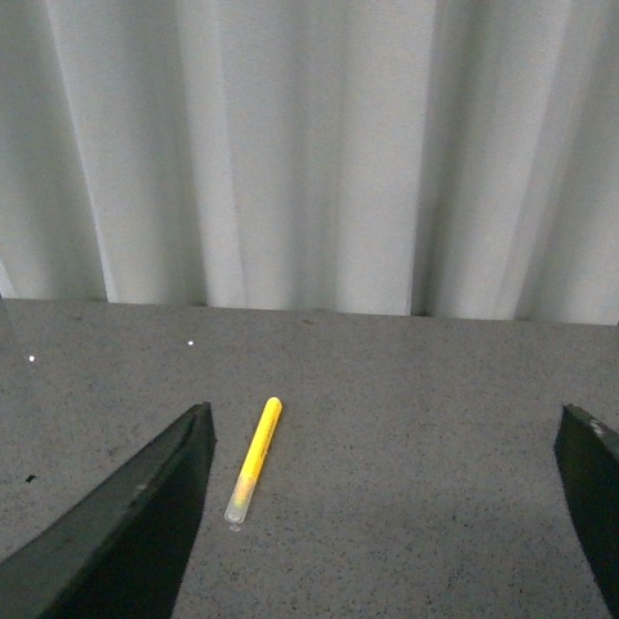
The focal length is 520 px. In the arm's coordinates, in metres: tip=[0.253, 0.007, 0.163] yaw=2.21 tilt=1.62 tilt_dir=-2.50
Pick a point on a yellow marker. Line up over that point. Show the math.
Yellow marker: at (237, 506)
Going straight down, the gripper lands: below the image
Error right in the image ~ -0.075 m
Error up in the image ~ 0.206 m
Image right, in the arm's axes = (cos(yaw), sin(yaw)) = (cos(2.21), sin(2.21)) = (-0.597, 0.803)
Image up, in the arm's axes = (-sin(yaw), cos(yaw)) = (-0.803, -0.597)
Move = error right * image right + error up * image up = -0.075 * (-0.597, 0.803) + 0.206 * (-0.803, -0.597) = (-0.121, -0.183) m
New position = tip + move = (0.253, 0.007) + (-0.121, -0.183) = (0.132, -0.176) m
Length of the move = sqrt((-0.121)**2 + (-0.183)**2) = 0.219 m
Lined up already (within 0.02 m)? 0.219 >= 0.02, so no
